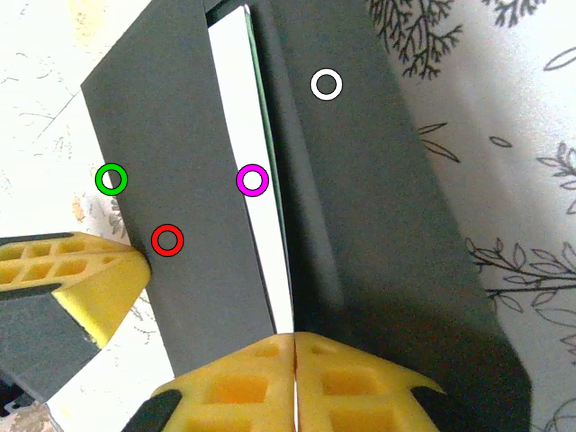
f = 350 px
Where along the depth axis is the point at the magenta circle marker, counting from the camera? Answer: 3.9 in
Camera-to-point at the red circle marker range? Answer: 5.7 in
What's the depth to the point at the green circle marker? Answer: 6.6 in
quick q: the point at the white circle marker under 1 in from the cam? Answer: no
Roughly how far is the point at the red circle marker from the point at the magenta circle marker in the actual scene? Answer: 2.5 in
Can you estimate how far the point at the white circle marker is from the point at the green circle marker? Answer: 5.2 in
